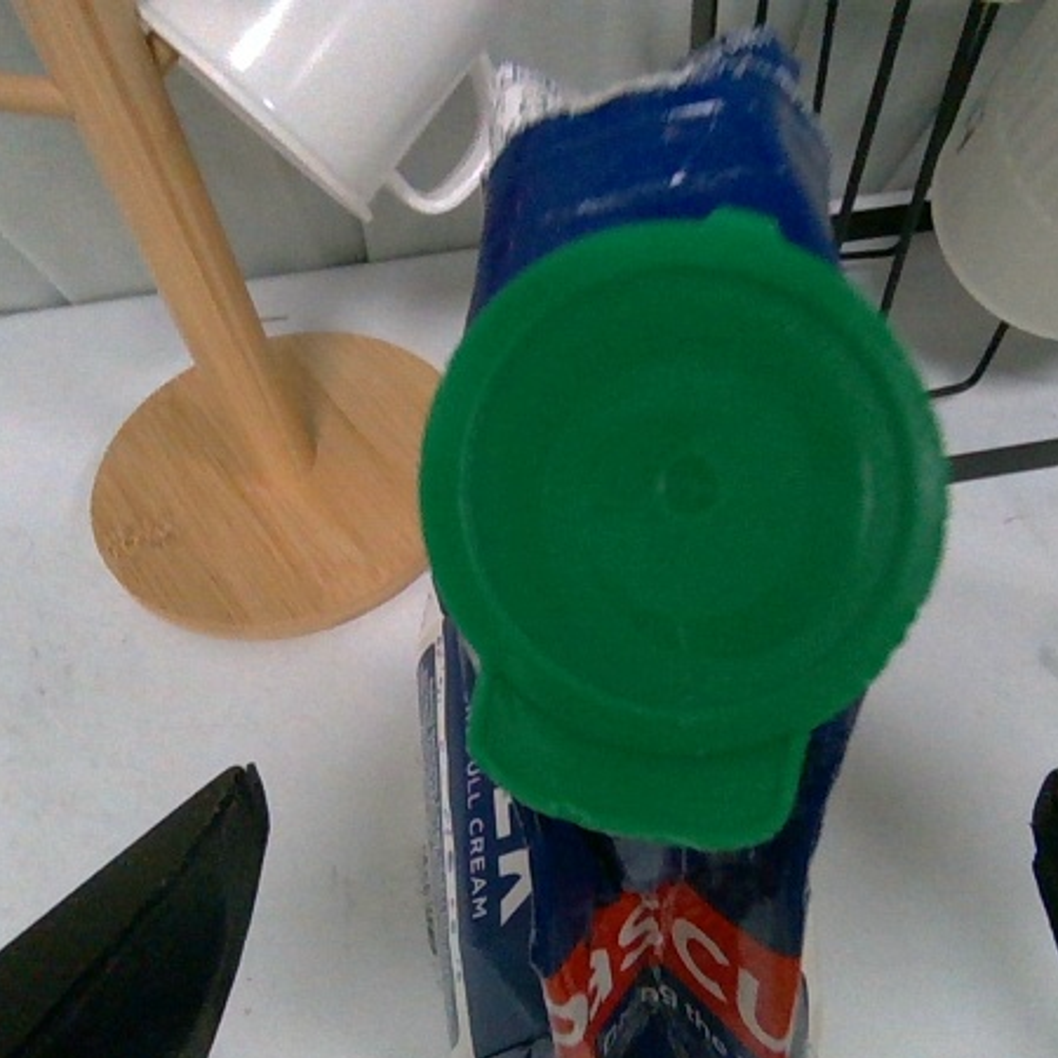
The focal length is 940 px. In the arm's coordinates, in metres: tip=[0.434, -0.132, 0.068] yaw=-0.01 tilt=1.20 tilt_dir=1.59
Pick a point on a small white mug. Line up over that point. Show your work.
Small white mug: pixel (339, 81)
Where the gripper would land: (627, 776)
Offset right in the picture ~ -0.055 m
Offset up in the picture ~ 0.162 m
Picture right, in the arm's axes = (cos(yaw), sin(yaw)) = (cos(-0.01), sin(-0.01)) = (1.000, -0.010)
Picture up, in the arm's axes = (-sin(yaw), cos(yaw)) = (0.010, 1.000)
Move = offset right * picture right + offset up * picture up = -0.055 * (1.000, -0.010) + 0.162 * (0.010, 1.000) = (-0.053, 0.163) m
Target = tip + move = (0.434, -0.132) + (-0.053, 0.163) = (0.381, 0.031) m
Distance to move = sqrt((-0.053)**2 + 0.163**2) = 0.171 m
Lined up before moving (within 0.02 m)? 0.171 >= 0.02, so no
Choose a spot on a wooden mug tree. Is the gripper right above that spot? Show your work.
Wooden mug tree: pixel (255, 487)
Where the gripper would land: (627, 776)
Offset right in the picture ~ -0.108 m
Offset up in the picture ~ 0.162 m
Picture right, in the arm's axes = (cos(yaw), sin(yaw)) = (cos(-0.01), sin(-0.01)) = (1.000, -0.010)
Picture up, in the arm's axes = (-sin(yaw), cos(yaw)) = (0.010, 1.000)
Move = offset right * picture right + offset up * picture up = -0.108 * (1.000, -0.010) + 0.162 * (0.010, 1.000) = (-0.106, 0.163) m
Target = tip + move = (0.434, -0.132) + (-0.106, 0.163) = (0.328, 0.031) m
Distance to move = sqrt((-0.106)**2 + 0.163**2) = 0.194 m
Lined up (within 0.02 m)? 0.194 >= 0.02, so no
